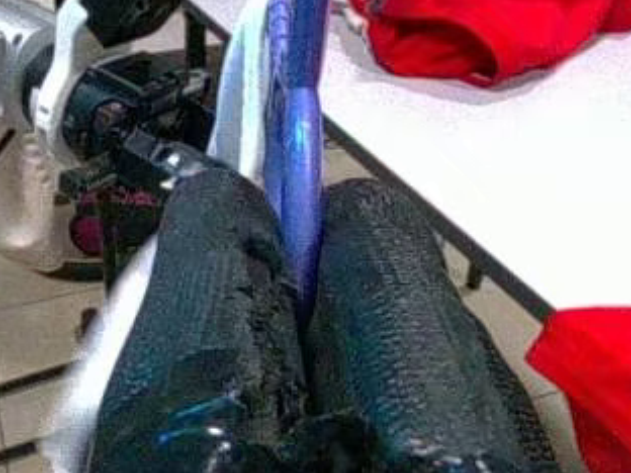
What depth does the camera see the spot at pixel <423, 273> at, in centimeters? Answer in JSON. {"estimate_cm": 7.5}
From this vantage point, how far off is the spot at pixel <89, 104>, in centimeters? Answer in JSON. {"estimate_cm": 34.6}
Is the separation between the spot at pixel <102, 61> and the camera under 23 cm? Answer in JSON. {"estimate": false}
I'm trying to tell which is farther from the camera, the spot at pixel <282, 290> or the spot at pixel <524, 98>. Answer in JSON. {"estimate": "spot at pixel <524, 98>"}
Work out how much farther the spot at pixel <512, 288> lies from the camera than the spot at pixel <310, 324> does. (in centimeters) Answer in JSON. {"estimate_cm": 42.6}
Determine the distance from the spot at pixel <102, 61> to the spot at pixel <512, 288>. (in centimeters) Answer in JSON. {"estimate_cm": 27.9}
